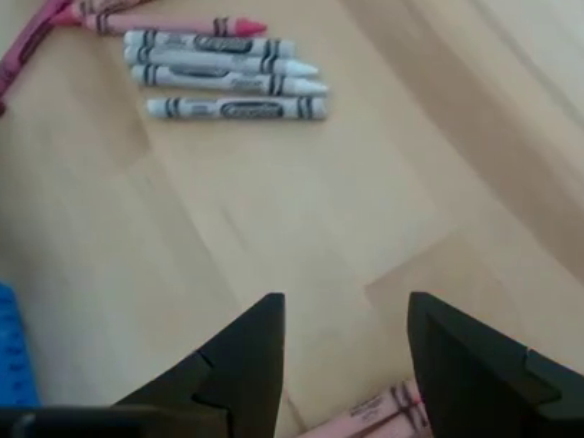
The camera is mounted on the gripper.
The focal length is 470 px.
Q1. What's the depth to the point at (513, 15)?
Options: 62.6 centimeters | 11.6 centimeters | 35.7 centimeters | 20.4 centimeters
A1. 20.4 centimeters

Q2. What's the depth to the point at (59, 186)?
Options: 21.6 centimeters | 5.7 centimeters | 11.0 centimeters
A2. 21.6 centimeters

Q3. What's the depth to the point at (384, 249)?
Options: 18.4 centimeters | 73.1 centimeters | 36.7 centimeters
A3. 18.4 centimeters

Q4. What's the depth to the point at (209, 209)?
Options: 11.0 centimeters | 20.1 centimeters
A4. 20.1 centimeters

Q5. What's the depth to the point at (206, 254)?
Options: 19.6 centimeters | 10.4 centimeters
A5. 19.6 centimeters

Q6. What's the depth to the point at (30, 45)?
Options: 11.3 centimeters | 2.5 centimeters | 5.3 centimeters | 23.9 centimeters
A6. 23.9 centimeters

